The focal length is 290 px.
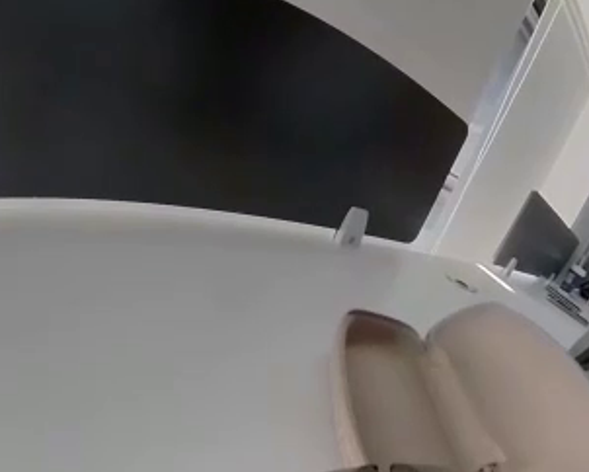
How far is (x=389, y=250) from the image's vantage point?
1.648 feet

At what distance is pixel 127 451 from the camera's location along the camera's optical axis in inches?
4.40

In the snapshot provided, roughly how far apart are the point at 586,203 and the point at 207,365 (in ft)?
5.71

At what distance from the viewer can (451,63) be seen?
2.100 feet

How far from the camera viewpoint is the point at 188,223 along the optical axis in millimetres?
362

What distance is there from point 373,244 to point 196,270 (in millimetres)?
317

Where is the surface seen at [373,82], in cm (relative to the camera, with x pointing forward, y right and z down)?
(36.8, 8.8, -19.8)

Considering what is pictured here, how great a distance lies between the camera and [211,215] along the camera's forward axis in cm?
39.4

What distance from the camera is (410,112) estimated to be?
40.5cm

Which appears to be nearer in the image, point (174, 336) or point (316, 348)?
point (174, 336)

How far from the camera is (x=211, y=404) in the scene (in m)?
0.15

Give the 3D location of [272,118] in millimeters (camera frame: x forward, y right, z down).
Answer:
(347, -28, -132)

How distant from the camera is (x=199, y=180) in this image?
34.8cm

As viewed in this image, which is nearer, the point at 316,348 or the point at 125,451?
the point at 125,451

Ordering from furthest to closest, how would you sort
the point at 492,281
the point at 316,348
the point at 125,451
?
1. the point at 492,281
2. the point at 316,348
3. the point at 125,451

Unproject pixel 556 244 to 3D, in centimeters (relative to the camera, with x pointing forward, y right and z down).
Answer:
(86.3, 98.8, -3.4)

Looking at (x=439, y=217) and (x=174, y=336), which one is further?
(x=439, y=217)

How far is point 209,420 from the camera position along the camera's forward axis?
13.8 centimetres

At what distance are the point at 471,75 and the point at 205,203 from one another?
73.1 cm

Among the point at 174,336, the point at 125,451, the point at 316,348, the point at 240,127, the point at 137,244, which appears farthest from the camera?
the point at 240,127

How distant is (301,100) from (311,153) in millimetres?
64

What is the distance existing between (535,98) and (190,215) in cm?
117.4

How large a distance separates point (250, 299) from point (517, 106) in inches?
42.80
